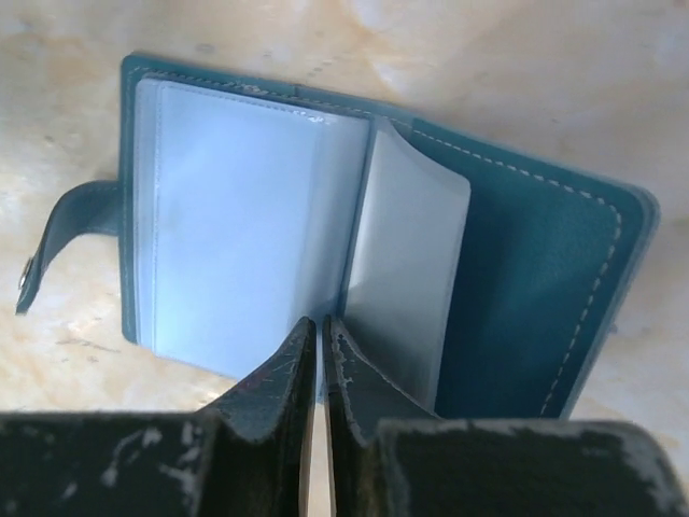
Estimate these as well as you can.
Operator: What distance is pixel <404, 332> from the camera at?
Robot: Looks like 13.3 centimeters.
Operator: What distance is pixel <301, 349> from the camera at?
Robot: Looks like 11.0 centimeters.
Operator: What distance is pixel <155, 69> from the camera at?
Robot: Looks like 14.2 centimeters.
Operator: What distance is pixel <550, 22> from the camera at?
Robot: Looks like 11.2 centimeters.
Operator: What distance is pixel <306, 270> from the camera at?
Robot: Looks like 14.3 centimeters.
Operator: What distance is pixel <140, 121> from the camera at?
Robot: Looks like 14.3 centimeters.
